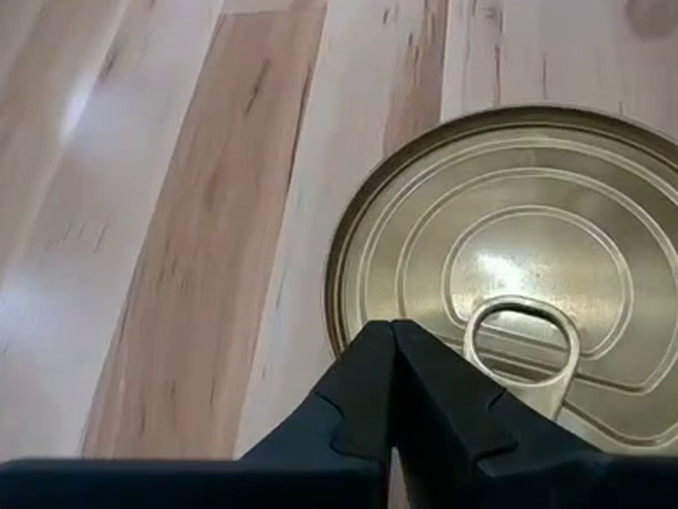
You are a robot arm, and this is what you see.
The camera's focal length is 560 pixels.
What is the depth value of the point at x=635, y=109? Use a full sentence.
From where the picture was taken, the point at x=635, y=109 is about 16.0 cm away.
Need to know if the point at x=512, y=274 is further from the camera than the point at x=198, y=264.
Nope.
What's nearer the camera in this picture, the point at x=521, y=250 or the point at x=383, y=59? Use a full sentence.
In the depth comparison of the point at x=521, y=250 and the point at x=383, y=59, the closer one is the point at x=521, y=250.
